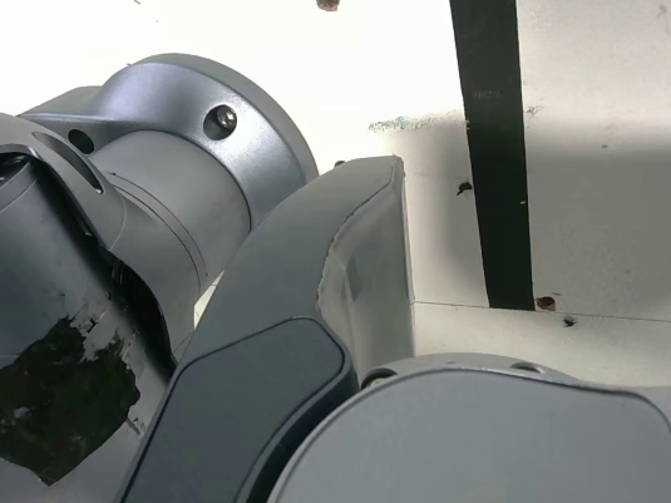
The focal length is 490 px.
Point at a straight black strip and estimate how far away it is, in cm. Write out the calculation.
Location: (491, 119)
Edge pixels: (467, 123), (524, 119)
Size in pixels = √((524 - 467)² + (123 - 119)²) = 57 px
Actual size ≈ 1.9 cm
Distance = focal length · actual size / size in pixels = 490 · 1.9 / 57 = 16.3 cm
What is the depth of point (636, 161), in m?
0.16
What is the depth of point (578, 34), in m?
0.15
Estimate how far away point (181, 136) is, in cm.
18.3
